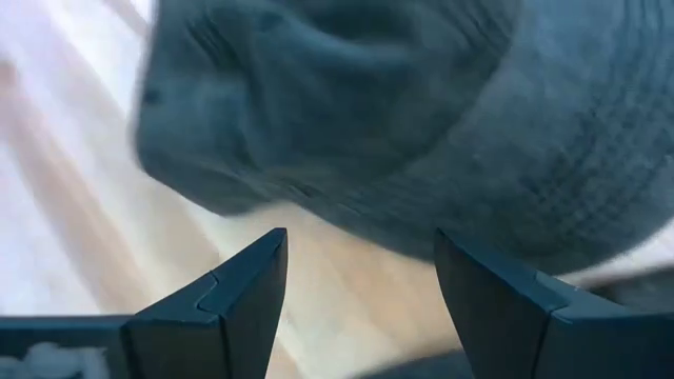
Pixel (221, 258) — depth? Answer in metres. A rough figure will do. 0.18 m
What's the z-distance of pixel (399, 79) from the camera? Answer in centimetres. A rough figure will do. 10 cm
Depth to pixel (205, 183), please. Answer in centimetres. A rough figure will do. 15 cm
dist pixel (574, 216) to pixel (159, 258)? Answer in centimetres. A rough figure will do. 19 cm
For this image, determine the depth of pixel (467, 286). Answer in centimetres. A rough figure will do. 9 cm
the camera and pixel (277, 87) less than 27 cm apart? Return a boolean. true
